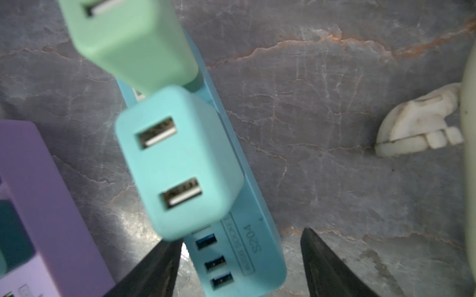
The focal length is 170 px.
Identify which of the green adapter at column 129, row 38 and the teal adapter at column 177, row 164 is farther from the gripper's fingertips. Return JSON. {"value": "green adapter"}
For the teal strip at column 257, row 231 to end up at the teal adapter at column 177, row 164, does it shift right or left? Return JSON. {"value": "left"}
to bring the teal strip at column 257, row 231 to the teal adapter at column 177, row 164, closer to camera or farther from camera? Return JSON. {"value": "closer"}
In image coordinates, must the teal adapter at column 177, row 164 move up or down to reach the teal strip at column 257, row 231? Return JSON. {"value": "down"}
